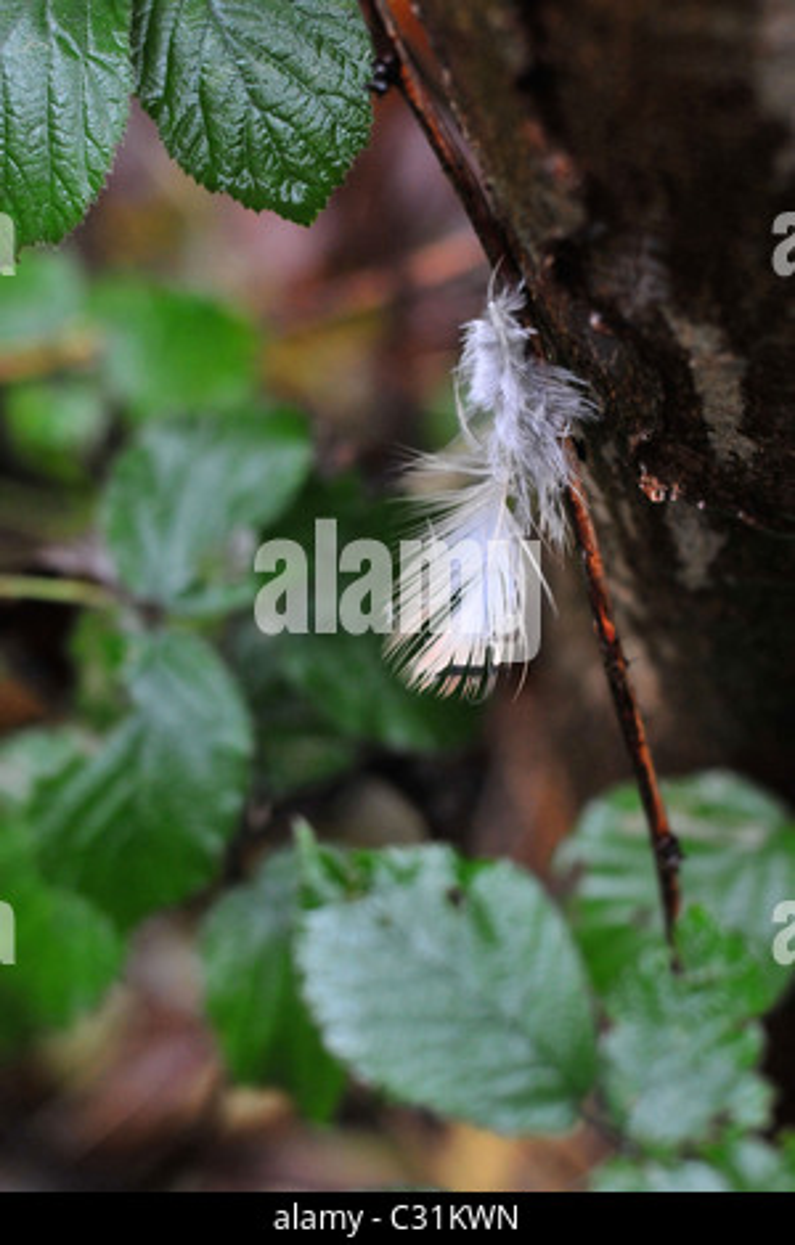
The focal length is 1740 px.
How wide should I open the fingers to get around the white feather?
[A] 17.7 centimetres [B] 4.9 centimetres [C] 9.3 centimetres [D] 2.6 centimetres
D
How wide is the green leaf @ <451, 989>, so I know how far to open the claw?
[A] 2.8 centimetres [B] 4.8 centimetres [C] 8.3 centimetres [D] 1.6 centimetres
B
Please tell me how long the green leaf @ <451, 989> is.
[A] 3.3 centimetres [B] 6.9 centimetres
B
How far from the white feather @ <488, 512> is the green leaf @ <451, 989>?
[A] 6.2 centimetres [B] 9.5 centimetres [C] 4.0 centimetres
B
